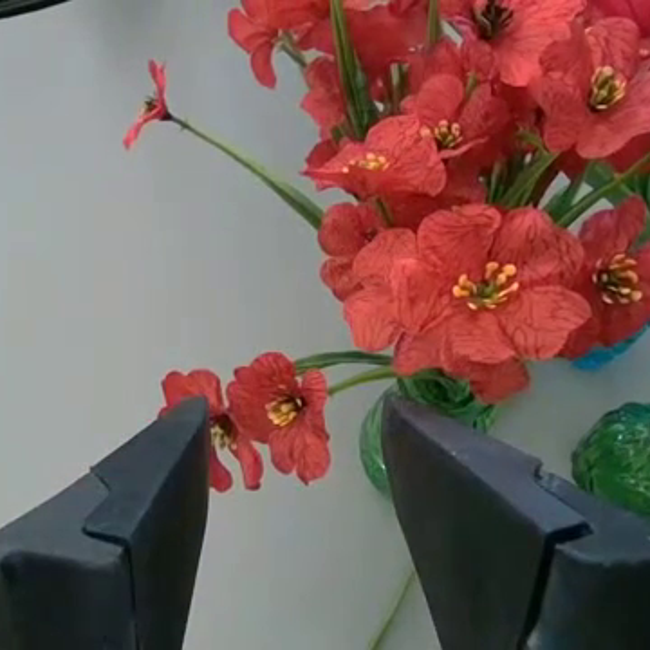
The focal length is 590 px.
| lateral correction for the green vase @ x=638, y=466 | 0.213 m to the right |
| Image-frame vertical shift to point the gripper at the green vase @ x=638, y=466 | Down |
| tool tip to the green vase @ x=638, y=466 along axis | 0.187 m |
